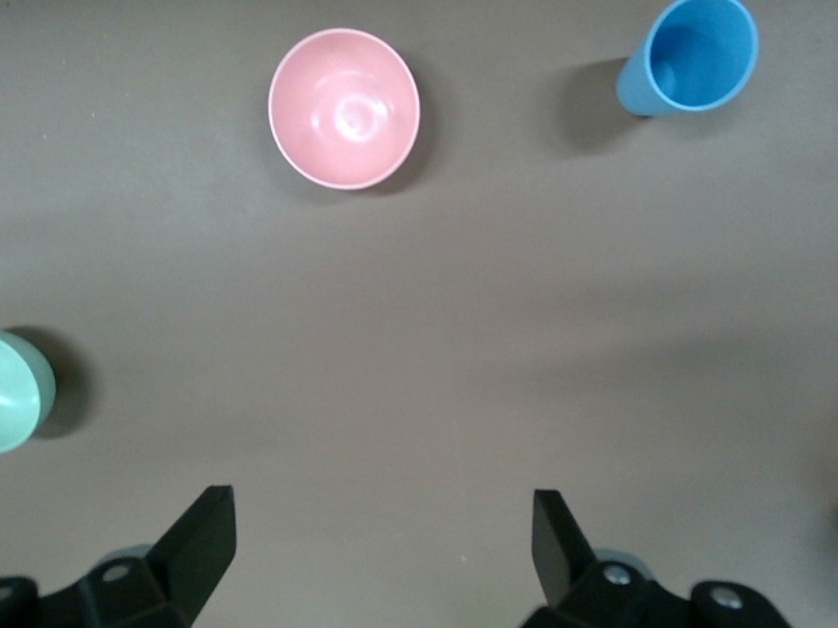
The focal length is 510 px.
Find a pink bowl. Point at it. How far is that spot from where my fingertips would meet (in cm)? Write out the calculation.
Where the fingertips would meet: pixel (389, 500), depth ≈ 16.4 cm
Pink bowl: pixel (345, 97), depth ≈ 48.3 cm
Forward = object depth - fingertip depth = 48.3 - 16.4 = 31.9 cm
Right of the fingertips ≈ -6.3 cm
Down from the fingertips ≈ -26.9 cm
Distance = √(forward² + right² + down²) = √(31.9² + (-6.3)² + (-26.9)²) = 42.2 cm
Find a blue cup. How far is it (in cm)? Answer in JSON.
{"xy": [694, 62], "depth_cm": 44.6}
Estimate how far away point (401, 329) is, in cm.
54.3
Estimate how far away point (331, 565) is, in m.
0.609
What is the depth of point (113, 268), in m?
0.541
